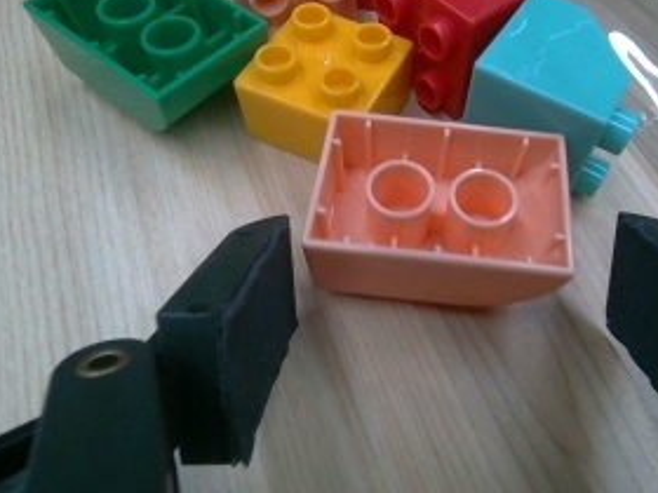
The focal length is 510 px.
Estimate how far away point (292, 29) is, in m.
0.12
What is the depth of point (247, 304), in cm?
6.6
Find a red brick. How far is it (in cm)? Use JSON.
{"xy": [445, 1], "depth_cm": 11.3}
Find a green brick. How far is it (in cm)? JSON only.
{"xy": [146, 29], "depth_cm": 11.6}
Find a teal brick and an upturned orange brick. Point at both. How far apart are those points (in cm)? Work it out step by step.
Teal brick: at (551, 76), depth ~ 10.3 cm
Upturned orange brick: at (440, 212), depth ~ 9.7 cm
Offset across the image ~ 3.5 cm
Depth offset = 10.3 - 9.7 = 0.6 cm
Total distance = sqrt(offset across the image**2 + depth offset**2) = sqrt(3.5**2 + 0.6**2) = 3.6 cm
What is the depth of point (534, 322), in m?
0.11
